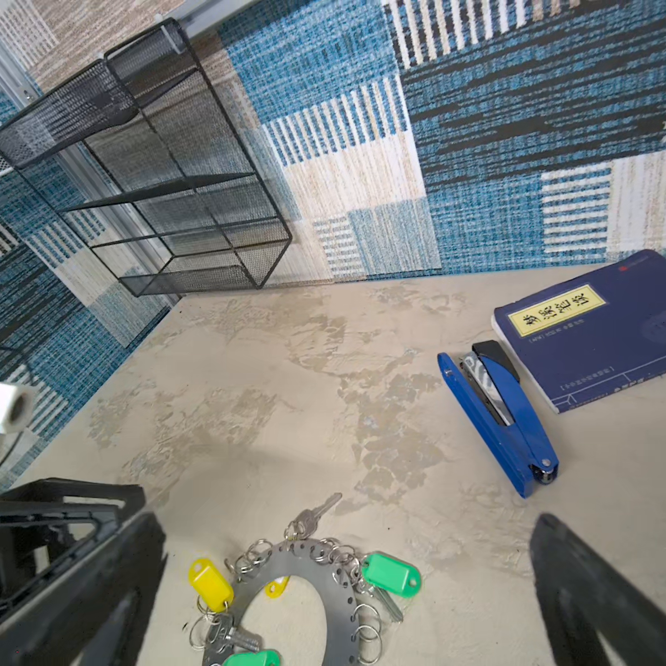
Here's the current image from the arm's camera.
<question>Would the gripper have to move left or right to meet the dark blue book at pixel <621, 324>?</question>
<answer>Relative to my fingers, the dark blue book at pixel <621, 324> is on my right.</answer>
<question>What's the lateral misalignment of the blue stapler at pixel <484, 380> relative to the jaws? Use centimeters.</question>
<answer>In the left-right direction, the blue stapler at pixel <484, 380> is displaced from the claw by 13.9 centimeters right.</answer>
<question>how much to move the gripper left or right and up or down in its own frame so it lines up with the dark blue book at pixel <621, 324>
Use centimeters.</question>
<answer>In the gripper's frame, pointing the fingers straight at the dark blue book at pixel <621, 324> calls for a shift of 27.5 centimeters right and 7.6 centimeters down.</answer>
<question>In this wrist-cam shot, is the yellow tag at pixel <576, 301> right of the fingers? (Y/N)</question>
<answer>Y</answer>
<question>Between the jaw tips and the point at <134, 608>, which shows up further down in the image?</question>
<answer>The point at <134, 608> is further down in the image.</answer>
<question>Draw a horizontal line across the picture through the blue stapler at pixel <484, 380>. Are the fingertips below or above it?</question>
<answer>In the picture, the fingertips are below the blue stapler at pixel <484, 380>.</answer>
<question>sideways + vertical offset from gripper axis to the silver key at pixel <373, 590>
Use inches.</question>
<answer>In the gripper's own frame, pointing the fingers straight at the silver key at pixel <373, 590> calls for a shift of 0.9 inches right and 8.8 inches down.</answer>
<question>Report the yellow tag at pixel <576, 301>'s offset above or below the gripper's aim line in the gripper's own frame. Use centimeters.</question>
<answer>The gripper's vertical error to the yellow tag at pixel <576, 301>, expressed in its own frame, is 7.0 centimeters down.</answer>
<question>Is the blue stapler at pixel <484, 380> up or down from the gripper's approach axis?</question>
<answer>For pointing at the blue stapler at pixel <484, 380>, the required vertical shift in the end effector's frame is down.</answer>
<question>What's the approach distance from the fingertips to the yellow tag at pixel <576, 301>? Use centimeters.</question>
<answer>In the pointing direction, the distance still to close between the jaws and the yellow tag at pixel <576, 301> is 31.0 centimeters.</answer>
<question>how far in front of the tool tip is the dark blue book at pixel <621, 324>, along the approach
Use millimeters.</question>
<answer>Ignoring sideways offset, the dark blue book at pixel <621, 324> is ahead of the fingertips along the gripper's pointing direction by 269 millimeters.</answer>
